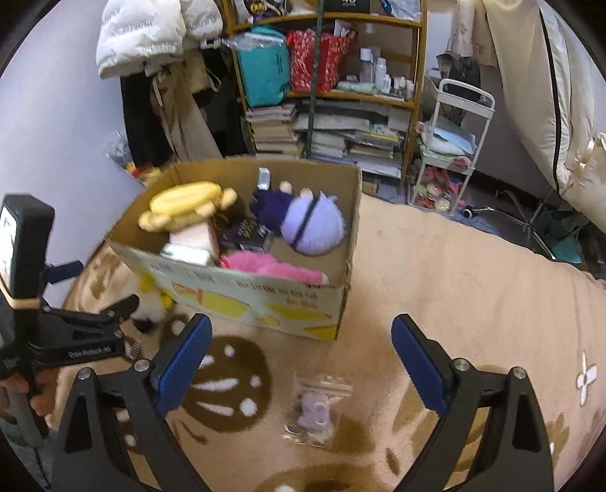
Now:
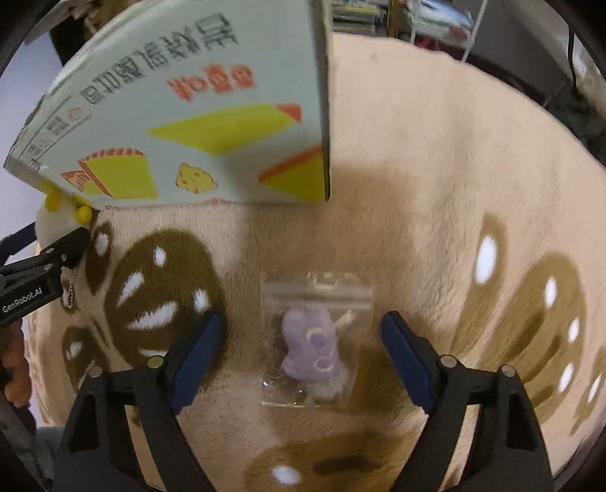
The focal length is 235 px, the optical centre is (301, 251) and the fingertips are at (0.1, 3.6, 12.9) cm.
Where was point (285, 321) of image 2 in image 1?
[303, 397]
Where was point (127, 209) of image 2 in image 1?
[203, 311]
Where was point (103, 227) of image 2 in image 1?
[181, 316]
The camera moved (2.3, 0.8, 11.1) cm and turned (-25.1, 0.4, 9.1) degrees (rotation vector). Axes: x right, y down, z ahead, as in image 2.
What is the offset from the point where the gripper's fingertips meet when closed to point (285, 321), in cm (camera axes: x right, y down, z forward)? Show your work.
Same point in image 1: (303, 397)
Lens distortion: too large to triangulate
Estimated depth ≈ 10.7 cm
Right of the camera = (x − centre x) × depth / focal length = (285 − 301) × 10.7 / 235 = -0.7 cm
Down from the camera = (y − centre y) × depth / focal length = (321 − 251) × 10.7 / 235 = 3.2 cm
Offset = (right, down, depth) − fingertips = (-0.7, 3.2, 10.7) − (0.1, 3.6, 12.9) = (-0.8, -0.4, -2.2) cm
Between the fingers? yes
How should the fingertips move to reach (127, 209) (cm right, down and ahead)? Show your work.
Same point in image 1: (203, 311)
Lens distortion: too large to triangulate
Estimated depth ≈ 13.6 cm
Right of the camera ≈ -13.0 cm
Down from the camera ≈ -3.1 cm
Offset = (right, down, depth) − fingertips = (-13.0, -3.1, 13.6) − (0.1, 3.6, 12.9) = (-13.1, -6.7, 0.7) cm
Between the fingers? no
